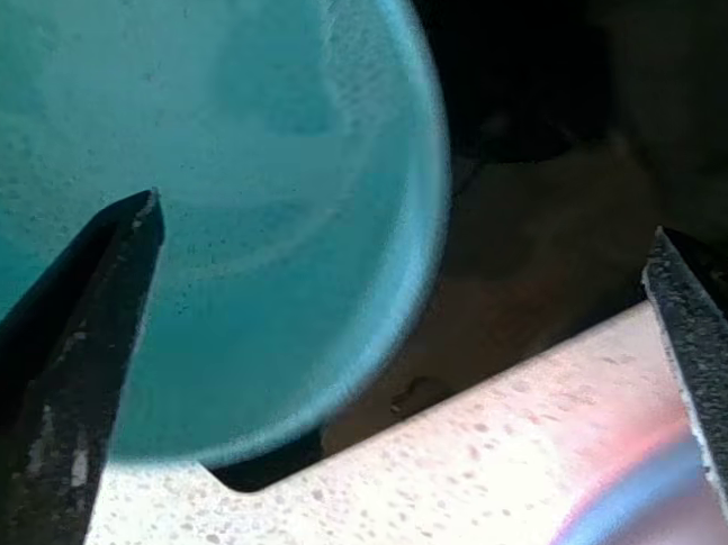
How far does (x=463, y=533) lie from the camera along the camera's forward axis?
23.9cm

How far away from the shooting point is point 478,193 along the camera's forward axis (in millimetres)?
172

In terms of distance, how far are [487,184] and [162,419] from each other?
0.088 meters

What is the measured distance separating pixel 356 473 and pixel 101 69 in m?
0.139

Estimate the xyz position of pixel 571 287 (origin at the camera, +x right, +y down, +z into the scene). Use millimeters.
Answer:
(51, 4, 182)

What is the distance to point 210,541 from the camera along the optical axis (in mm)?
244

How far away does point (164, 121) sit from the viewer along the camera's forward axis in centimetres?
15.5

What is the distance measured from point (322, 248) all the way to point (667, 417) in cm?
11.2

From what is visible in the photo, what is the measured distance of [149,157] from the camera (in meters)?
0.158

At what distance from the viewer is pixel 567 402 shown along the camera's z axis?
20.4 centimetres

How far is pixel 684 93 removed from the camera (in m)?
0.161

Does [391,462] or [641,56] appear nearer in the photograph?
[641,56]

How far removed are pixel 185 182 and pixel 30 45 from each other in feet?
0.136

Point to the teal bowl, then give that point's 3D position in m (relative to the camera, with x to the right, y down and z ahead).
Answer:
(9, 129), at (-0.075, -0.030, 0.152)

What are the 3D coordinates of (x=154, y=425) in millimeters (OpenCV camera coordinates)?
(-40, 29, 139)

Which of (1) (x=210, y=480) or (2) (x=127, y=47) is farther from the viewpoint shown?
(1) (x=210, y=480)

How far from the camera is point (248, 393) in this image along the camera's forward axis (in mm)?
141
